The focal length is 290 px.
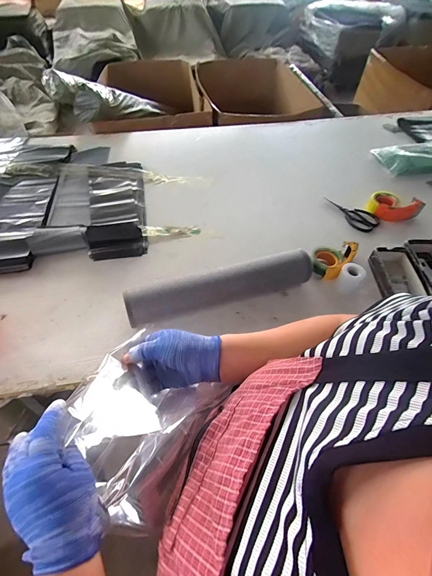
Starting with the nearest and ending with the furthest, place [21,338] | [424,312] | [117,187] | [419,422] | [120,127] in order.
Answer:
[419,422] < [424,312] < [21,338] < [117,187] < [120,127]

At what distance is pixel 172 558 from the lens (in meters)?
0.254

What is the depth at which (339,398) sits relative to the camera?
236 mm

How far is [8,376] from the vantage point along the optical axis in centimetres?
68.2

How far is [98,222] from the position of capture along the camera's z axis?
101.3cm

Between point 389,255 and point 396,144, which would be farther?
point 396,144

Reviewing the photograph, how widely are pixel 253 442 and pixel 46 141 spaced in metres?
1.566

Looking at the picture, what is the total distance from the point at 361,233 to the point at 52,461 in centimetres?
109.6

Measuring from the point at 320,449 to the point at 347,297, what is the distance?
686mm

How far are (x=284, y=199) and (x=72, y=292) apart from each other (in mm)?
910

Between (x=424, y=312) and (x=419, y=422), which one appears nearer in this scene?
(x=419, y=422)

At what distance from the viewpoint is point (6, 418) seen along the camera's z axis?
51.17 inches

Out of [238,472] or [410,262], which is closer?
[238,472]

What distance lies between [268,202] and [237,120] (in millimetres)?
679

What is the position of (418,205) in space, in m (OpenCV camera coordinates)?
(0.686, -0.279, 0.989)

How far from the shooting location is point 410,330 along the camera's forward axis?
23.8 cm

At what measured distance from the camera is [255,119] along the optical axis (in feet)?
5.196

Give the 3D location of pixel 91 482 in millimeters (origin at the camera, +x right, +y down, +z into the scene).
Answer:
(-130, 205, 306)

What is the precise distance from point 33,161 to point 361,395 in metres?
1.432

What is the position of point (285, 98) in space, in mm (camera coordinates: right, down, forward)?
(557, -1516, 2327)

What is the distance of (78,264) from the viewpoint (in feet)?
2.934

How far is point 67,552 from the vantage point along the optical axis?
26.8cm

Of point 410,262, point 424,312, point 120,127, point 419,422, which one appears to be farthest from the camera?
point 120,127
